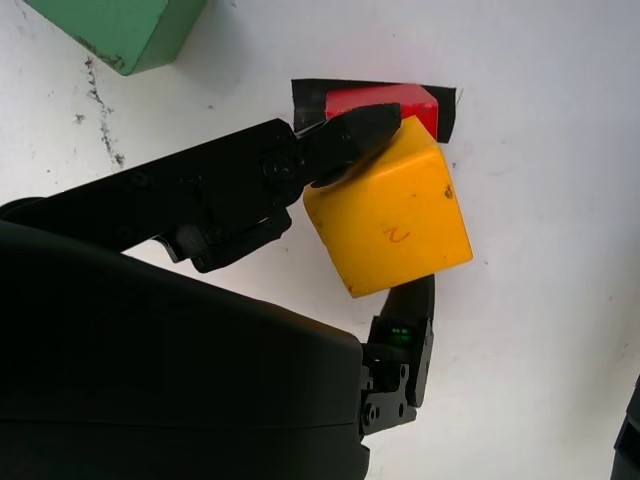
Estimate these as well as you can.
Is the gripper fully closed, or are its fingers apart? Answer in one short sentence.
The gripper's fingers are apart, with a block between them.
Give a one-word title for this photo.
Grasping
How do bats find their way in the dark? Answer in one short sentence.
Many bats make high-pitched calls and listen for the echoes.
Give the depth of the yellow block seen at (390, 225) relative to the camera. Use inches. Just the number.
5.2
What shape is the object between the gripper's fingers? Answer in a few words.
A cube
